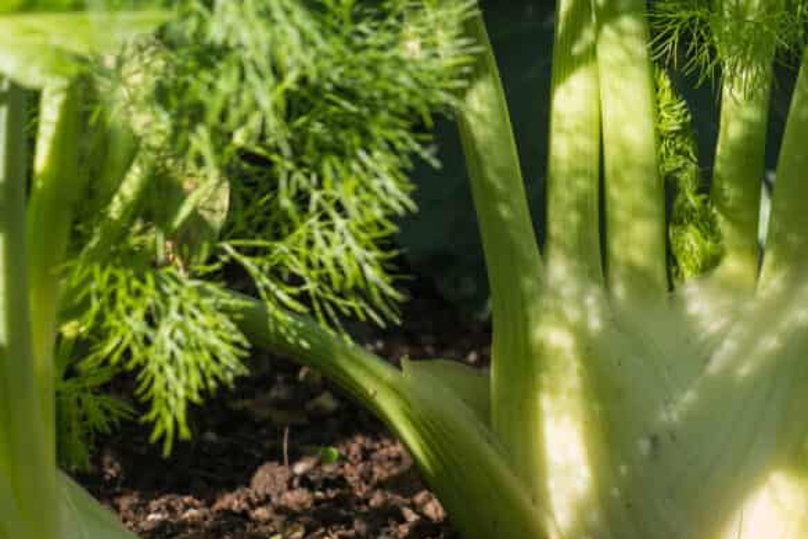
**Question:** Give the depth of the pale green stalk at column 501, row 244 relative to the camera. Don't use digits.
**Answer:** Sixty-five centimetres.

